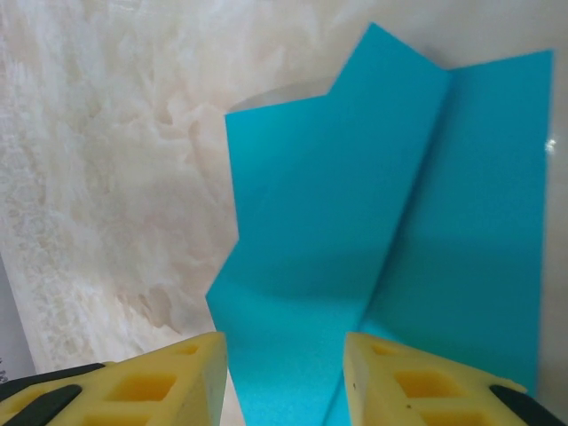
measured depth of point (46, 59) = 22.4 centimetres.
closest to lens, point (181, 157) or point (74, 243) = Point (181, 157).
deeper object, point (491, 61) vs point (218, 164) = Point (218, 164).
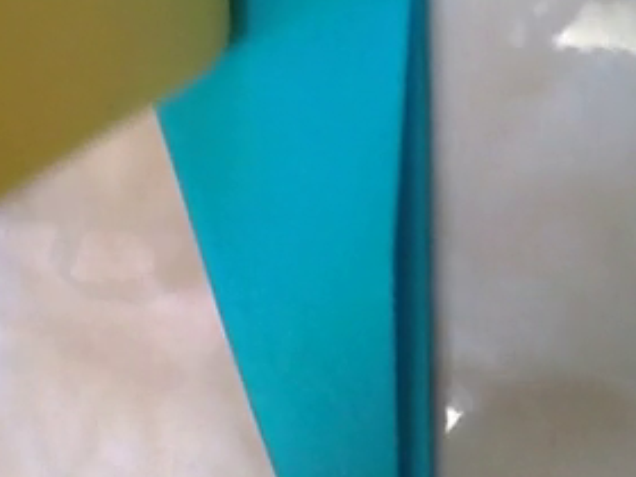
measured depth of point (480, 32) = 6.6 centimetres.
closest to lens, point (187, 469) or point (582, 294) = Point (582, 294).
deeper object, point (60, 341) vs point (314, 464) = Point (60, 341).
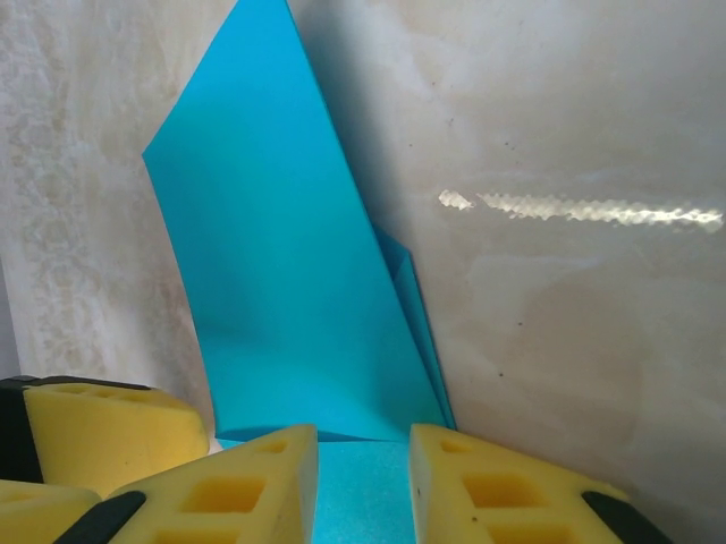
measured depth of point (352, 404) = 10.4 centimetres.
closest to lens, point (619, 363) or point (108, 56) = Point (619, 363).
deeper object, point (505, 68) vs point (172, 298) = Point (172, 298).
